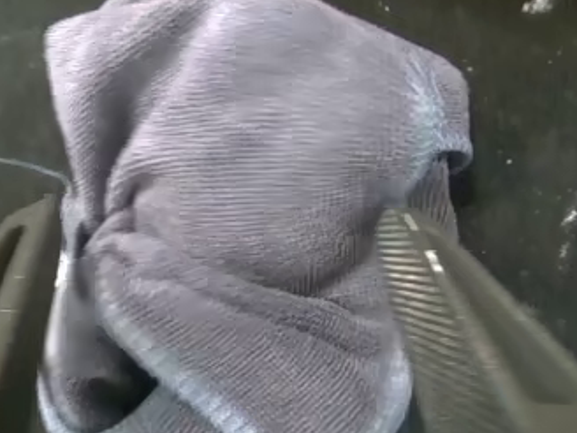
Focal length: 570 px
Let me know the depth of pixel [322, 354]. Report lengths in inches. 5.0 inches
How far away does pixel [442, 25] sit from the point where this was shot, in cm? 17.4 centimeters
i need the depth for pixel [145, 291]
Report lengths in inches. 4.7 inches
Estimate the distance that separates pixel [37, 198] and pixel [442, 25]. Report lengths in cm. 14.8 centimeters
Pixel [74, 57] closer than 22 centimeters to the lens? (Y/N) Y
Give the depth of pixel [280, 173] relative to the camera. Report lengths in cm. 12.3 centimeters
